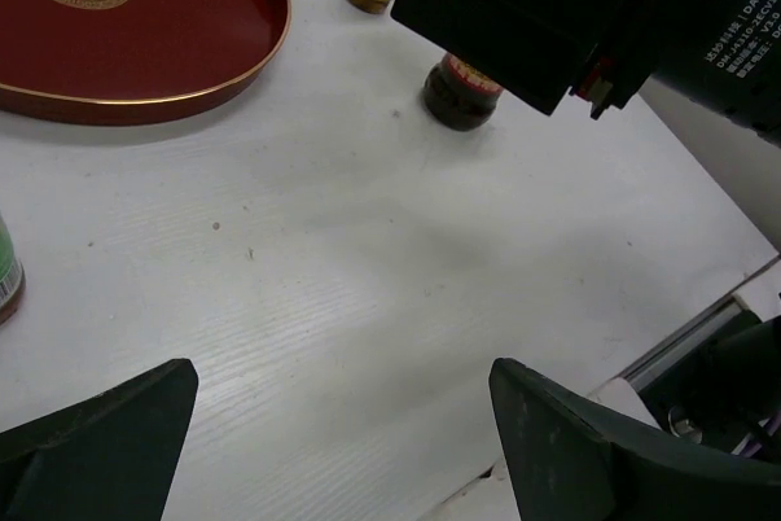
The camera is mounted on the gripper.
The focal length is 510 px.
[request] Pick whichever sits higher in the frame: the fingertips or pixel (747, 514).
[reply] The fingertips
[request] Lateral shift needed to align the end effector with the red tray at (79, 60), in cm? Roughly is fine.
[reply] Left: 18 cm
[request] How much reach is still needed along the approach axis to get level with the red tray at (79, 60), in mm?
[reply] 252 mm
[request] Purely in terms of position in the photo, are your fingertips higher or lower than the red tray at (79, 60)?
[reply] Lower
